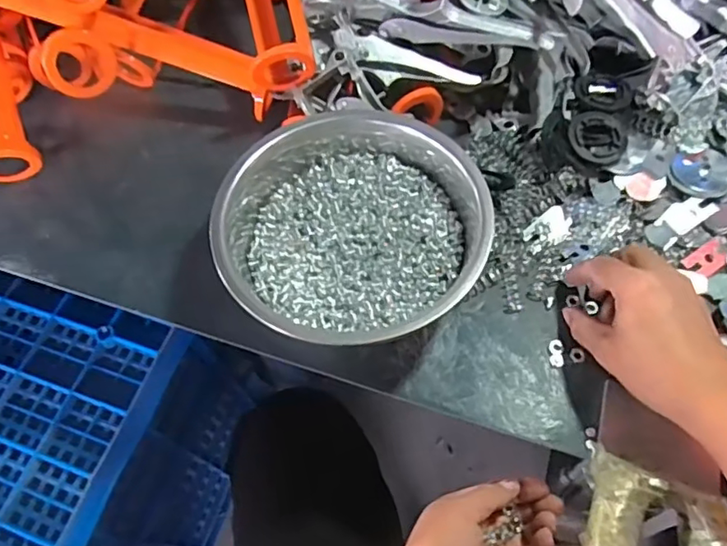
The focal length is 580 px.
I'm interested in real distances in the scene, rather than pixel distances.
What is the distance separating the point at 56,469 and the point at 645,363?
55.3cm

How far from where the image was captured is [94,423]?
0.600 m

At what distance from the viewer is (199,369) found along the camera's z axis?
2.385 feet

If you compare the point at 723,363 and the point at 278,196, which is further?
the point at 278,196

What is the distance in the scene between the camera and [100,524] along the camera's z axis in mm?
569

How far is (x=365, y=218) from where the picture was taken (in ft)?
1.441

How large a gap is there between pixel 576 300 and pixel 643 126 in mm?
187

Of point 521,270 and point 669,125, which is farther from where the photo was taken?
point 669,125

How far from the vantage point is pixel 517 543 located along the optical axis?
1.341 feet

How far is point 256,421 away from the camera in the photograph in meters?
0.603

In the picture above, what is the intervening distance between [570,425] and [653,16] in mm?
326

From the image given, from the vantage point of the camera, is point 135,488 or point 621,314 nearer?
point 621,314

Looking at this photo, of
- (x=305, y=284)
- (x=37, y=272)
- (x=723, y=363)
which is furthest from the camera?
(x=37, y=272)

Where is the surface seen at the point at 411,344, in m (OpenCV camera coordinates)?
(0.035, 0.052, 0.420)

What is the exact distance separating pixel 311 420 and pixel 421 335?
233 millimetres

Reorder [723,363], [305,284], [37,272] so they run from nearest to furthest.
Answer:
[723,363] → [305,284] → [37,272]

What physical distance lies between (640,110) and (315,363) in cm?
35.6

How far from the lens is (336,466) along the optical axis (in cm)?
59.0

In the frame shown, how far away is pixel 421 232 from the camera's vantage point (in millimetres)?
426

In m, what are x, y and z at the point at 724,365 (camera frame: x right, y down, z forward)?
(0.202, 0.052, 0.323)

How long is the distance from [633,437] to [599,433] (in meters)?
0.021

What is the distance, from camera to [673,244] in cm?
44.0

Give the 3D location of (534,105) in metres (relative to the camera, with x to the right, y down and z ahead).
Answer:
(0.142, -0.139, 0.477)
